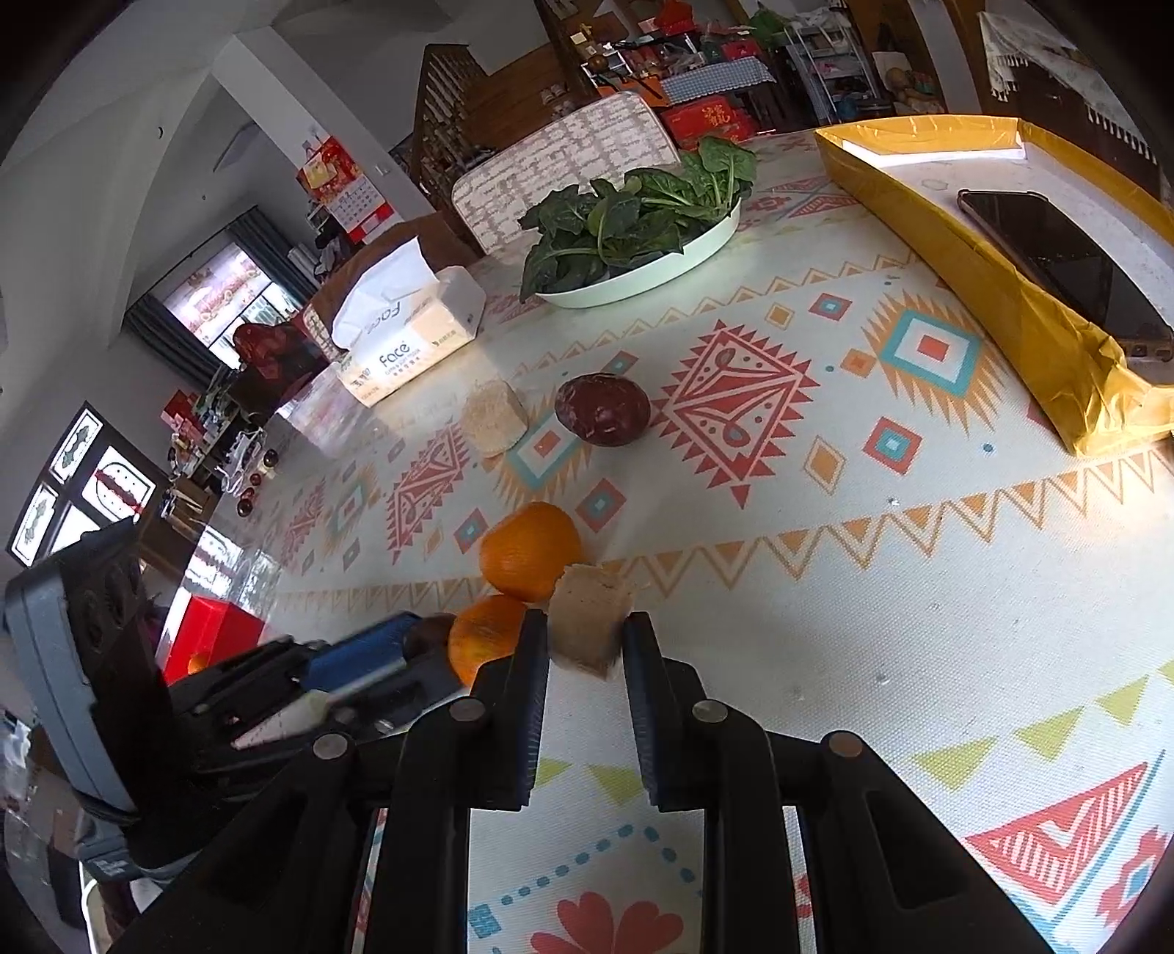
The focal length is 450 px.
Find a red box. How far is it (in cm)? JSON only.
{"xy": [218, 630], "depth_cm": 25.8}
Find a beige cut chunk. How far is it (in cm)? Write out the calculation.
Location: (588, 610)
Opposite edges: (573, 666), (601, 569)
Apparent span = sqrt((601 - 573)**2 + (666 - 569)**2) = 101 px
True span ~ 2.8 cm
Depth = focal length * true span / apparent span = 450 * 2.8 / 101 = 12.5 cm
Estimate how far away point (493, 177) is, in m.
0.65
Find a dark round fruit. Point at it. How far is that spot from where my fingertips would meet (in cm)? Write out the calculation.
Where the fingertips would meet: at (583, 630), depth ~ 12.9 cm
Dark round fruit: at (601, 409), depth ~ 17.5 cm
Ahead = object depth - fingertip depth = 17.5 - 12.9 = 4.6 cm
Right of the fingertips ~ 0.7 cm
Down from the fingertips ~ -7.5 cm
Distance = sqrt(ahead**2 + right**2 + down**2) = sqrt(4.6**2 + 0.7**2 + (-7.5)**2) = 8.8 cm
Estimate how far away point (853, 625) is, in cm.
10.4
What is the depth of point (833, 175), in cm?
23.1
